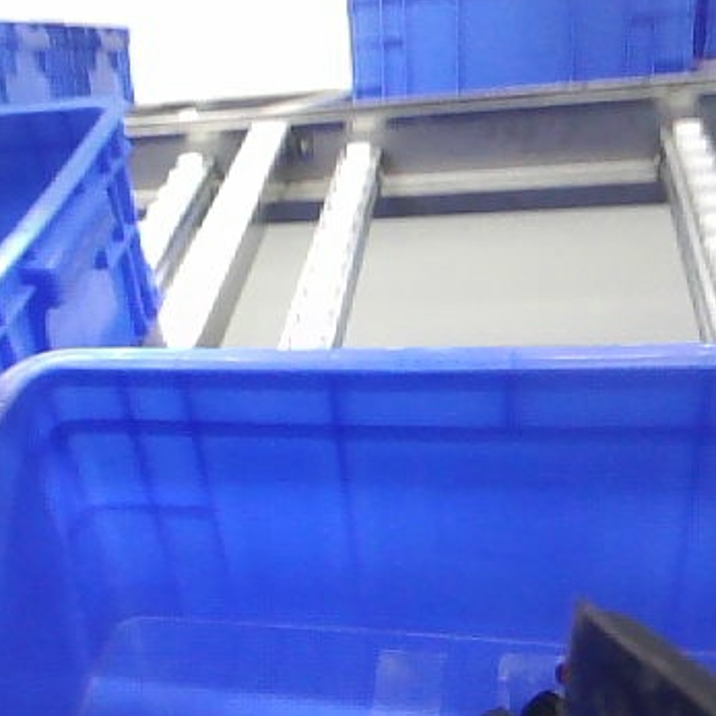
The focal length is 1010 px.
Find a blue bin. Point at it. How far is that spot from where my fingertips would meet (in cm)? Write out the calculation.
Where the fingertips would meet: at (244, 700), depth ≈ 11.7 cm
Blue bin: at (607, 13), depth ≈ 130.6 cm
Forward = object depth - fingertip depth = 130.6 - 11.7 = 118.9 cm
Right of the fingertips ≈ 49.2 cm
Down from the fingertips ≈ -55.2 cm
Total distance = √(forward² + right² + down²) = √(118.9² + 49.2² + (-55.2)²) = 140.0 cm
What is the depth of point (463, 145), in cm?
103.9
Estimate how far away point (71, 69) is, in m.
1.737
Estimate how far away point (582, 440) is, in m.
0.406
